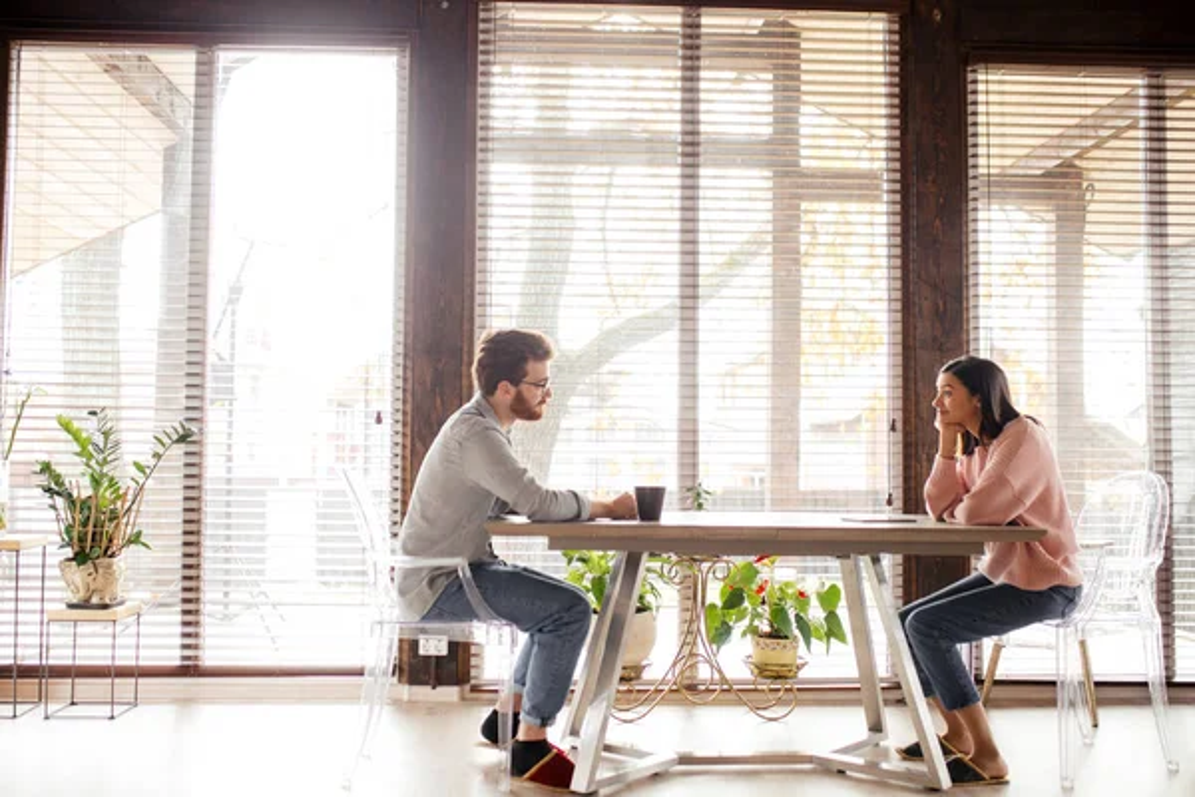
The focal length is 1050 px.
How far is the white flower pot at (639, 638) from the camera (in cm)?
361.7
